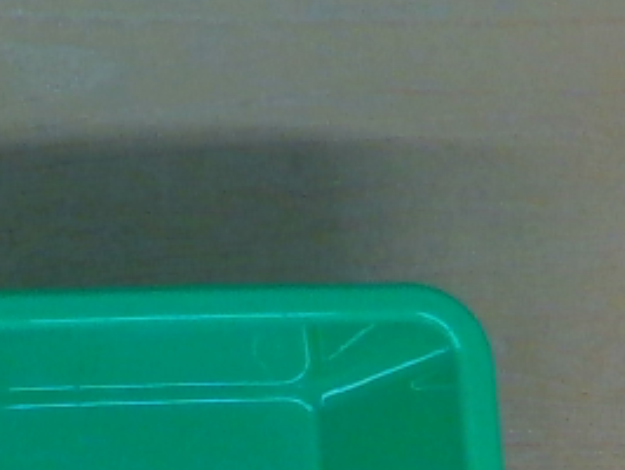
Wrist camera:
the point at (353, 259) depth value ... 58.1 centimetres.
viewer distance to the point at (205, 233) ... 57.1 centimetres.
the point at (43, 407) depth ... 54.7 centimetres.
